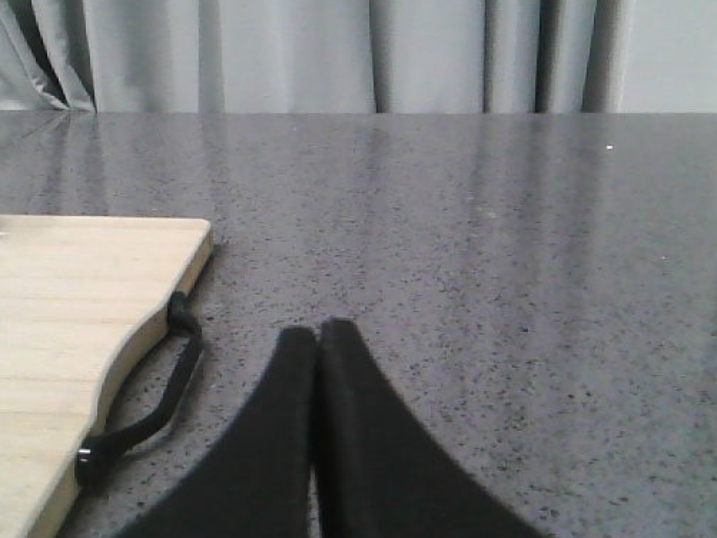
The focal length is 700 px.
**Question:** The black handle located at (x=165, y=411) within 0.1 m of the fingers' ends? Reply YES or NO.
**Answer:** NO

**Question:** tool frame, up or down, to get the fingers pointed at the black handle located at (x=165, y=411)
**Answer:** down

